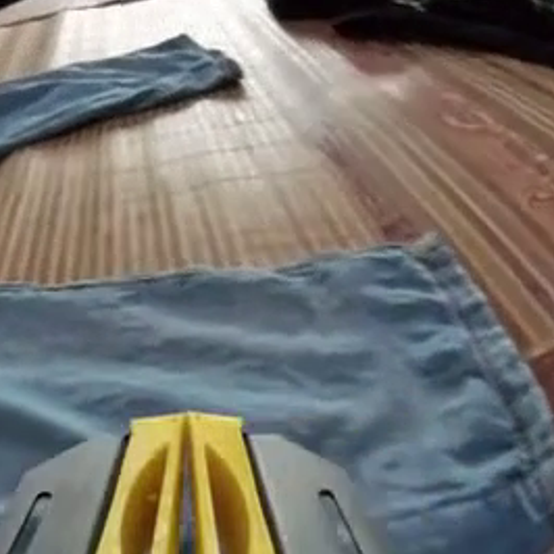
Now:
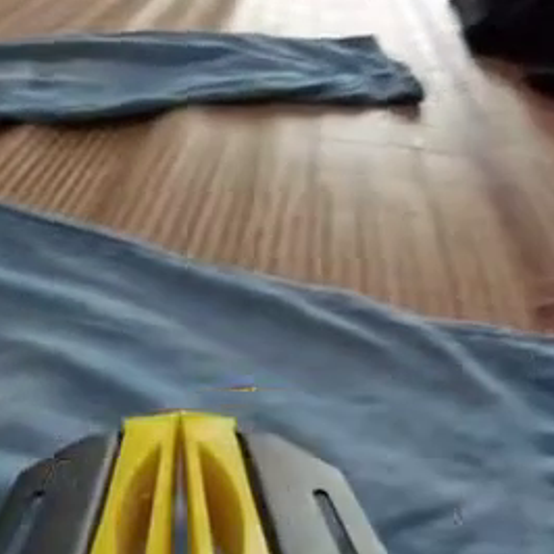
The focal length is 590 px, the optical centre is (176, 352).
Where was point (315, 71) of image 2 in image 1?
[137, 82]
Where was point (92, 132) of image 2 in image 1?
out of view
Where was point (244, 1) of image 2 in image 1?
[61, 36]
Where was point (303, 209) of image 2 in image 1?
[146, 207]
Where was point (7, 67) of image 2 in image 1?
out of view
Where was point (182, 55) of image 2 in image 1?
[10, 102]
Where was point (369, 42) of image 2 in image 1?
[183, 41]
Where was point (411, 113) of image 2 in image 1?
[233, 93]
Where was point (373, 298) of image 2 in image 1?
[224, 265]
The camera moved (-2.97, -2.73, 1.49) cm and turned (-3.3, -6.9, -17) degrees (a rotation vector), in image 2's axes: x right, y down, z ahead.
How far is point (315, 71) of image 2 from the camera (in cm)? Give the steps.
In image 1: (137, 82)
Lens distortion: too large to triangulate
Depth by eye: about 66.6 cm
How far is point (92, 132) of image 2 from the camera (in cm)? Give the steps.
In image 1: out of view, so can't triangulate
Depth by eye: about 56.7 cm
